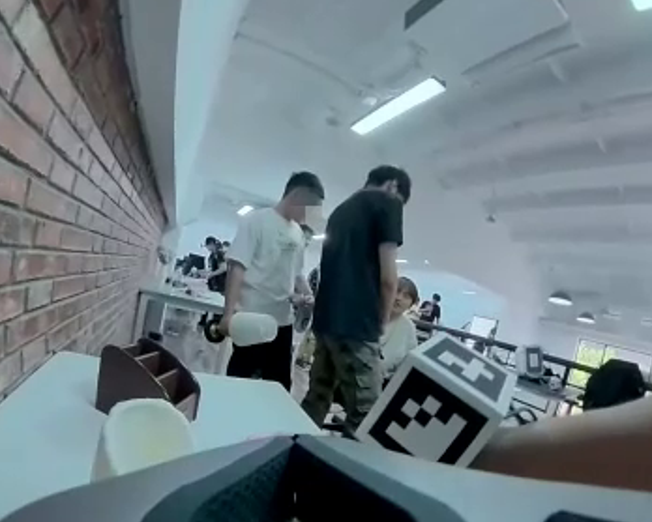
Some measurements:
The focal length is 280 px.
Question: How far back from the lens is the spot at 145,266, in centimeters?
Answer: 180.5 cm

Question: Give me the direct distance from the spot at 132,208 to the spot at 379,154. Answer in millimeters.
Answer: 3422 mm

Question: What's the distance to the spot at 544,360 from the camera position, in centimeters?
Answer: 219.3 cm

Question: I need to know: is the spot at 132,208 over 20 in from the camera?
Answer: yes

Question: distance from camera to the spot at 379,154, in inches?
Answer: 151.0 in

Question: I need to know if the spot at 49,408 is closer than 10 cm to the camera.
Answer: no

